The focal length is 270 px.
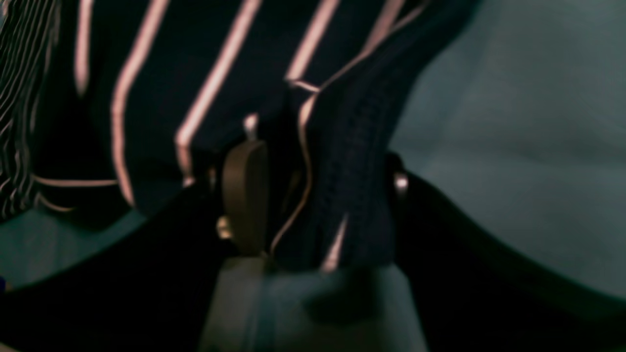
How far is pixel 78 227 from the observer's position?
8.34 inches

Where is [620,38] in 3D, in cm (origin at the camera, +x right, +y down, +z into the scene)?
(10.6, -4.7, 8.9)

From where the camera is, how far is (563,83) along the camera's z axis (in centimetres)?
9.5

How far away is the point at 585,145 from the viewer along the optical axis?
9.1 cm

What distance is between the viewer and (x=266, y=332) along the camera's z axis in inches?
5.37

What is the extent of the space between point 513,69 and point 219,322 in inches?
7.16

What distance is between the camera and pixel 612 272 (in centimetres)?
8.5

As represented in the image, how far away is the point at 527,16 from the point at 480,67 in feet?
0.08

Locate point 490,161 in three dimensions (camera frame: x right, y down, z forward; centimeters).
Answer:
(6.8, -0.6, 10.2)

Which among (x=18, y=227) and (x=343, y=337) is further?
(x=18, y=227)

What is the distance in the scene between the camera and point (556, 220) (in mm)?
92

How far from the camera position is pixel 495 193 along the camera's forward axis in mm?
101

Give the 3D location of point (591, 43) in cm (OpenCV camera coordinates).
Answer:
(9.9, -4.7, 9.3)

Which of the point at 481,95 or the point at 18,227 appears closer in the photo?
the point at 481,95

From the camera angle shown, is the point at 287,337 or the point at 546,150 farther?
the point at 287,337

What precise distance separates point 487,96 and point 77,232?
0.944ft

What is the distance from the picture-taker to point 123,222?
192mm

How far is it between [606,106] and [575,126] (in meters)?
0.01

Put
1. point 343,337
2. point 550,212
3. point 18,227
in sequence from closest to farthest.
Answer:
point 550,212 → point 343,337 → point 18,227

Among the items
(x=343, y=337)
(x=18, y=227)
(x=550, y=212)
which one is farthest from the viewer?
(x=18, y=227)

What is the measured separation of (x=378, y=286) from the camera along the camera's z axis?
0.11 m

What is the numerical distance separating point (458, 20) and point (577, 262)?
99mm

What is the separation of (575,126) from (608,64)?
24mm
